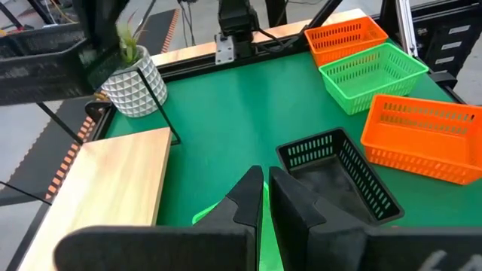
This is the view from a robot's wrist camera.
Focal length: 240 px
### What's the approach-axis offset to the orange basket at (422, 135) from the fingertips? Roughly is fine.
28 cm

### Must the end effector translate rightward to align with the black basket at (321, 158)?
Yep

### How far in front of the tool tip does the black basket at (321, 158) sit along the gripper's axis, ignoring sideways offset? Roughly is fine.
28 cm

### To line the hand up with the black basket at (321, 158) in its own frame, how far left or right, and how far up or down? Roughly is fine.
Right 12 cm, down 12 cm

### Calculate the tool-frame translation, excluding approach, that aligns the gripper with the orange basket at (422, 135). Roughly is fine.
Right 29 cm, down 8 cm

